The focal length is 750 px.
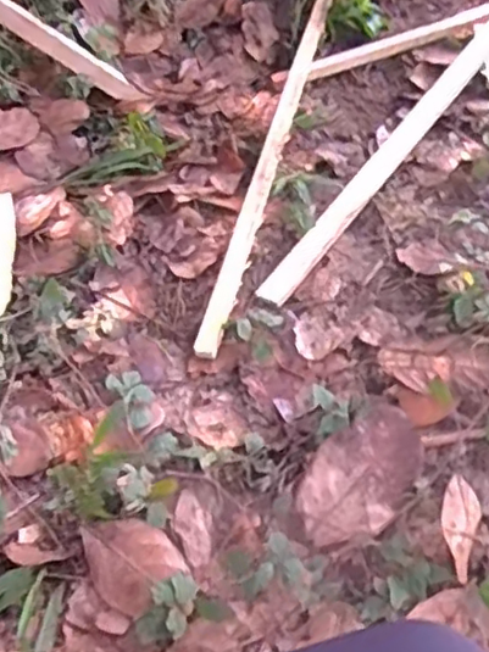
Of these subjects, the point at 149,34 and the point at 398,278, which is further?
the point at 149,34

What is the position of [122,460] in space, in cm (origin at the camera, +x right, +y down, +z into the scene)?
(-11.7, 12.8, 75.5)

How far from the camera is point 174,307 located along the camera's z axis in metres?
0.894

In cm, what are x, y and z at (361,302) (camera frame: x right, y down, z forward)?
(13.7, -2.8, 87.7)

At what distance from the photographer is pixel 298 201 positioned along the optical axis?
0.967 m

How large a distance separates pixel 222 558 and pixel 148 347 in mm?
253

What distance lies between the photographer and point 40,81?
1140 mm

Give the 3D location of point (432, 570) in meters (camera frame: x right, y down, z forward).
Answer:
(0.162, 0.208, 0.663)

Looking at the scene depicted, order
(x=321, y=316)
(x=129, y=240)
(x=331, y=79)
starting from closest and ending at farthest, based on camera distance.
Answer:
(x=321, y=316)
(x=129, y=240)
(x=331, y=79)

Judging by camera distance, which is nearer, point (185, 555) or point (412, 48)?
point (185, 555)

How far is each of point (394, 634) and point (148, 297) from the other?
21.52 inches

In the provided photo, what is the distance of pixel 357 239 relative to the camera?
940 mm

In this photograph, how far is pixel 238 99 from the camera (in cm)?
114.7

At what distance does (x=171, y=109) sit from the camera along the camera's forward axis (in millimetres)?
1104

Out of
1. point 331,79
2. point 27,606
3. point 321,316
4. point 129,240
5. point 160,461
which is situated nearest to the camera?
point 27,606

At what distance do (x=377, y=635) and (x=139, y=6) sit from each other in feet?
3.646

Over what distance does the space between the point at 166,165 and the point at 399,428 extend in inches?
19.48

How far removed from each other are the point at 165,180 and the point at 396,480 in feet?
1.663

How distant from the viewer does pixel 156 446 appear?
2.503ft

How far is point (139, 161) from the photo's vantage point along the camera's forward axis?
103.4 cm

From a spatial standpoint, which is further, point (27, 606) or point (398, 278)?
point (398, 278)

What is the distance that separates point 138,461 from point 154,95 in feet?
1.971

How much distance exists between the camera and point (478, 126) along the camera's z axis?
105.6 centimetres
